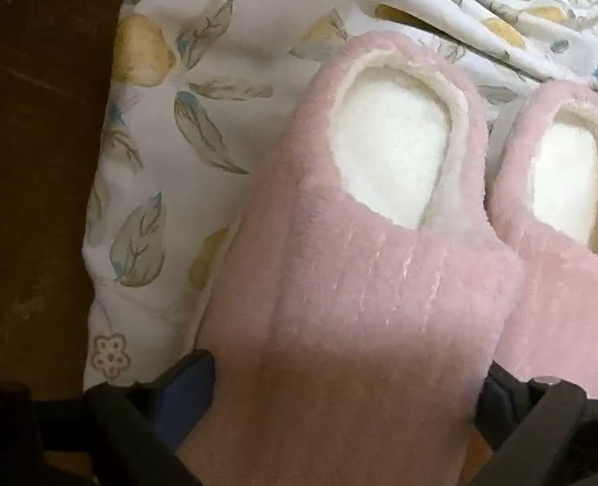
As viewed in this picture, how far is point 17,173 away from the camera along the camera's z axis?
19.6cm

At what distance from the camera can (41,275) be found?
188 mm

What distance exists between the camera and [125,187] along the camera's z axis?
18.6 centimetres

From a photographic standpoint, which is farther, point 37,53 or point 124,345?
point 37,53

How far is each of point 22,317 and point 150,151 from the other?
0.083 metres

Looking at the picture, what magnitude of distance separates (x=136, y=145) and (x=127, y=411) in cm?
12.8

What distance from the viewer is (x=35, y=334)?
0.595ft

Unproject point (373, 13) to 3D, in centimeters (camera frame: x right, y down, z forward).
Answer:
(3.6, -11.5, 23.9)

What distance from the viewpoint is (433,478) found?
121mm

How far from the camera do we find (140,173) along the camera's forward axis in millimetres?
188

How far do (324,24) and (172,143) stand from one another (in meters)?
0.082

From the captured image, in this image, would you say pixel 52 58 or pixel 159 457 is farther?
pixel 52 58

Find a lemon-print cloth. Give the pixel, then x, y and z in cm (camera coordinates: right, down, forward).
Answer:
(216, 72), at (-3.5, -7.0, 20.2)

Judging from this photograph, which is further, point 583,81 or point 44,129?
point 583,81

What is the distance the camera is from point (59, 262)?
0.191 metres

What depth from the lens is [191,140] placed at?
194mm

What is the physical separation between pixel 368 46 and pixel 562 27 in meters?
0.167

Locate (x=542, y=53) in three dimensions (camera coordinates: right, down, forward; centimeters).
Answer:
(14.4, -11.4, 26.8)
